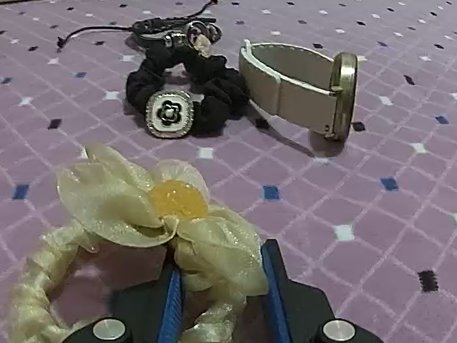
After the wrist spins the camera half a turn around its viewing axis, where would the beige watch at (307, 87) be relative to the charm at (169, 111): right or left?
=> Left
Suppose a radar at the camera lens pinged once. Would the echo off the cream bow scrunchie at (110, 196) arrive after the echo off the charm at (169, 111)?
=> No
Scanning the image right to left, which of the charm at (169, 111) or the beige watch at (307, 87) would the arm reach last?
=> The charm
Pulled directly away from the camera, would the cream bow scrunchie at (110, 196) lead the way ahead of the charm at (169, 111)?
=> No
